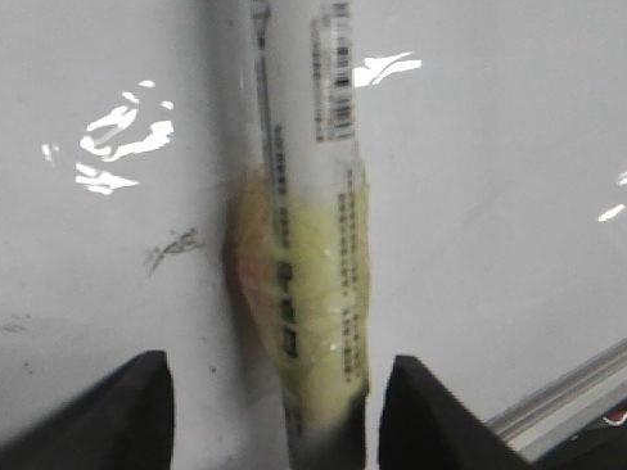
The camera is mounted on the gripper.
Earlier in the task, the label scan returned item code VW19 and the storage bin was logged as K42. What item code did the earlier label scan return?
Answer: The label scan returned item code VW19.
Compute the depth of the marker at (311,231) in camera coordinates. In inches, please. A rough figure will do. Answer in JSON.
Answer: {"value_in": 4}
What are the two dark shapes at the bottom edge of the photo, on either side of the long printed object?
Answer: Gripper fingers
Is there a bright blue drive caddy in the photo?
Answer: No, there is no bright blue drive caddy in the photo.
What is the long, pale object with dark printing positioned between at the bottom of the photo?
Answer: It is between the two dark gripper fingers.
